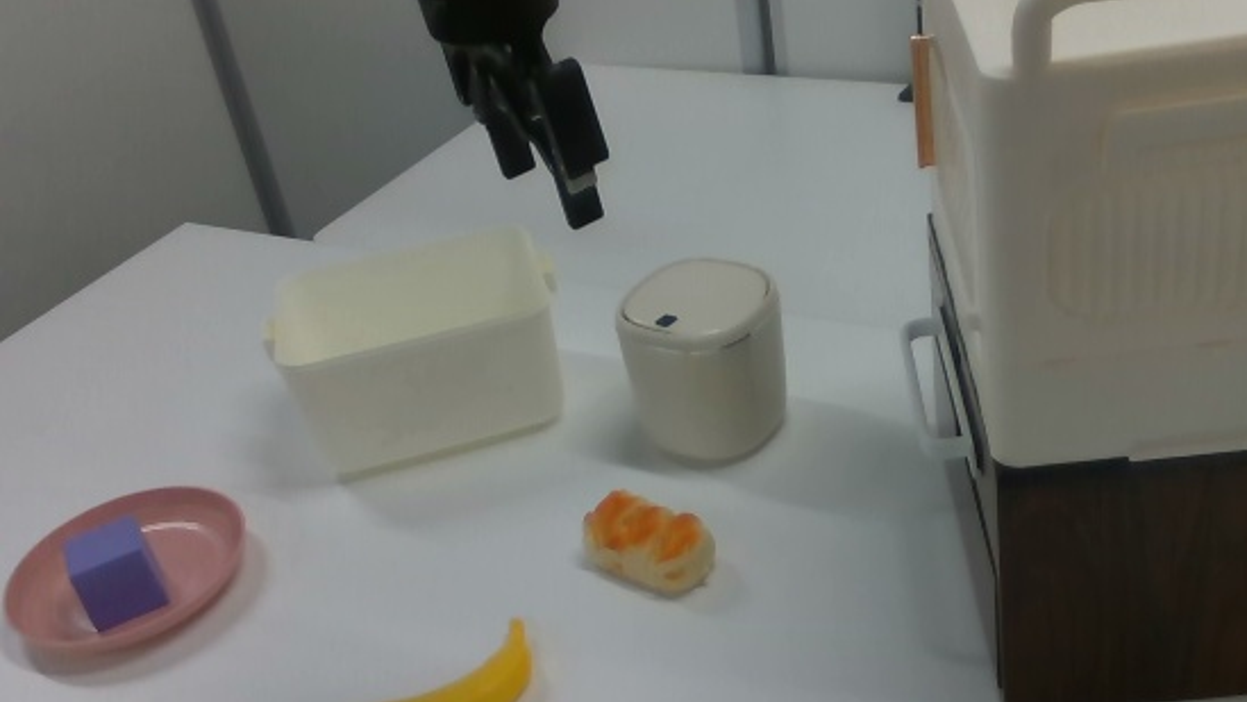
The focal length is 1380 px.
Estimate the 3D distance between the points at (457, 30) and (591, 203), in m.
0.121
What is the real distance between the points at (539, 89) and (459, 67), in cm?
12.7
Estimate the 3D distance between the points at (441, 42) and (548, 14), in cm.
6.0
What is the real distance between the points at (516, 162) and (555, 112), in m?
0.136
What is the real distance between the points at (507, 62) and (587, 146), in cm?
6.3
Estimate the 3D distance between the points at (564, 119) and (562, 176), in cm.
4.7
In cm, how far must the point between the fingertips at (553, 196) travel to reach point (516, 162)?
4.5
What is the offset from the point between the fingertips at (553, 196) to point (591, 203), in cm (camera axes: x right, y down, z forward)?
2.8, 1.0, -4.7
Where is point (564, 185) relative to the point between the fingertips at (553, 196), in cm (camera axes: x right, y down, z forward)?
1.4, 0.1, -5.6
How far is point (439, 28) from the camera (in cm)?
74.2
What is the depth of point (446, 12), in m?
0.732
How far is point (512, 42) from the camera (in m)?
0.741
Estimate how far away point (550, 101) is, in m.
0.731
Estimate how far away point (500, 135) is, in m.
0.850
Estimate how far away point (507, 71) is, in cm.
76.1
